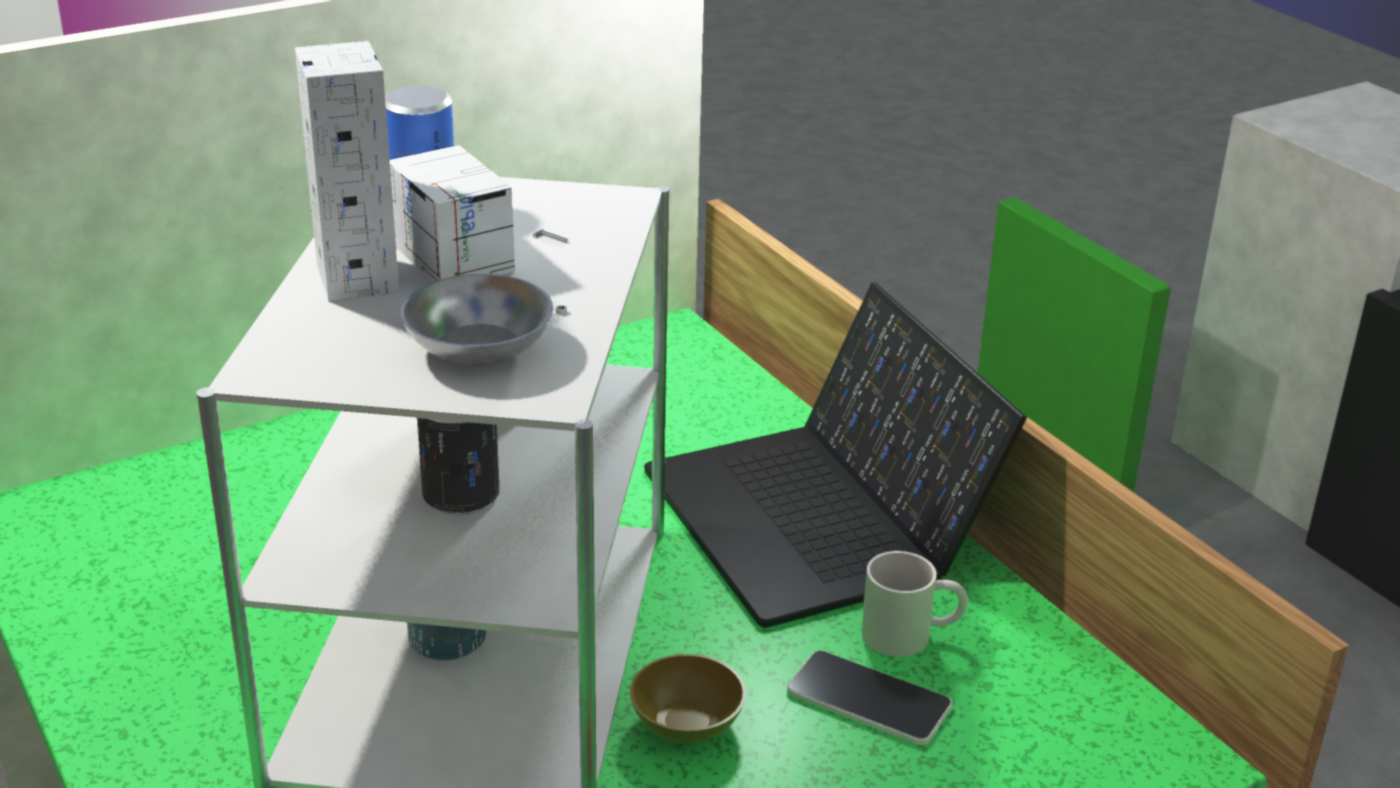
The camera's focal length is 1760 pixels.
(1) Please tell me the depth of the phone seen at column 870, row 697 as seen from the camera.
1: 3.1 m
2: 1.8 m
3: 5.4 m
4: 9.4 m
Solution: 2
(2) How much distance separates the camera from the box seen at column 452, row 214?
1: 0.5 m
2: 0.9 m
3: 1.6 m
Solution: 3
(3) what is distance of point column 1133, row 534 to the camera
1: 5.6 m
2: 1.8 m
3: 3.2 m
Solution: 2
